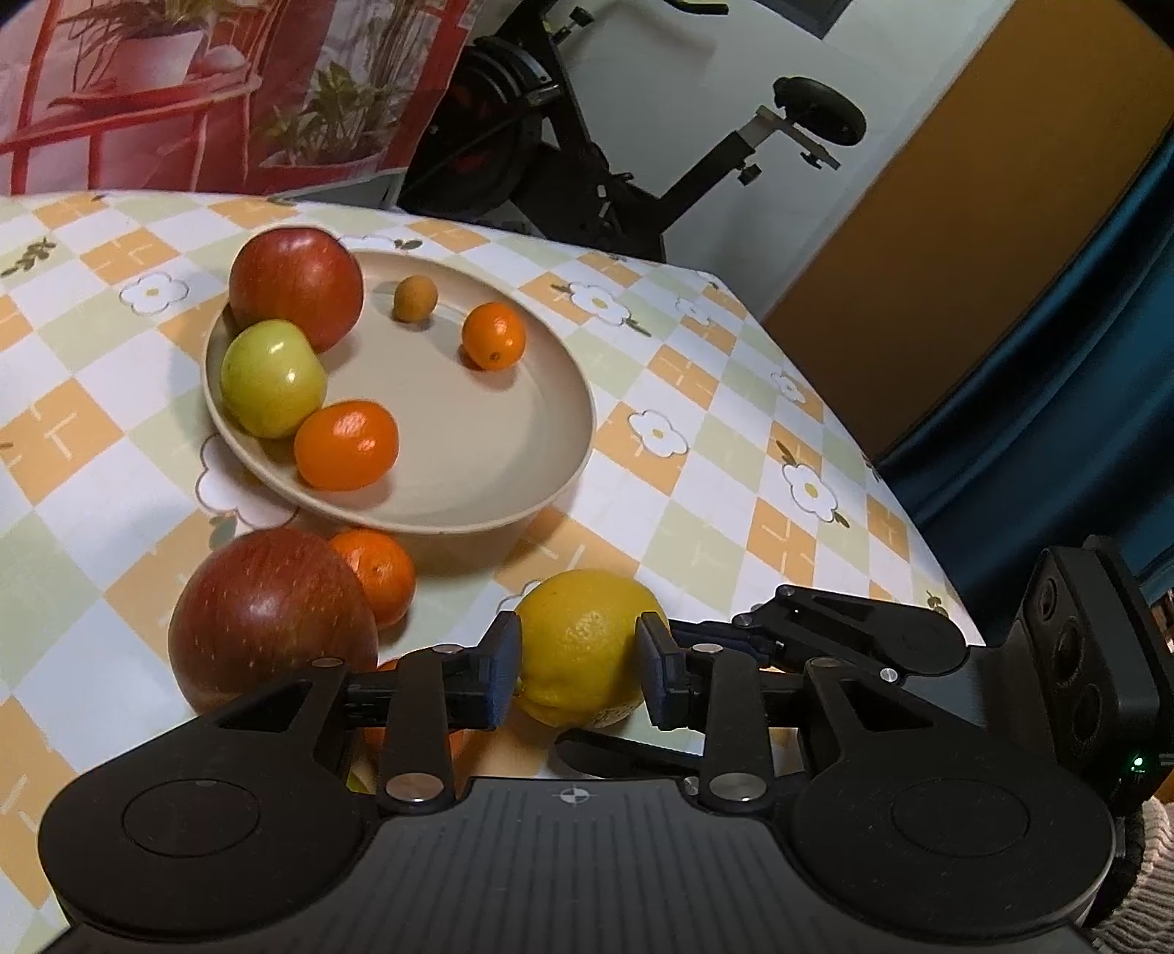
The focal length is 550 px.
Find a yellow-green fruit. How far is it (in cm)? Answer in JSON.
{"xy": [580, 617], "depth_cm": 16.6}
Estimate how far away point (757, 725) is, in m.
0.076
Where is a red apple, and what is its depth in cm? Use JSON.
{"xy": [295, 273], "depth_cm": 20.2}
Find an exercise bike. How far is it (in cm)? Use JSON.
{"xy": [483, 153], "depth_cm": 112.4}
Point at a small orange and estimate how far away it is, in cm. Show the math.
Location: (491, 332)
Edges: (461, 336), (525, 336)
Apparent span = 525 − 461 = 64 px
Physical span ≈ 3.5 cm
Depth = focal length × physical span ÷ apparent span = 550 × 3.5 ÷ 64 = 30.1 cm
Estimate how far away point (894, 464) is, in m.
0.870
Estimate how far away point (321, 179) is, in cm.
90.1
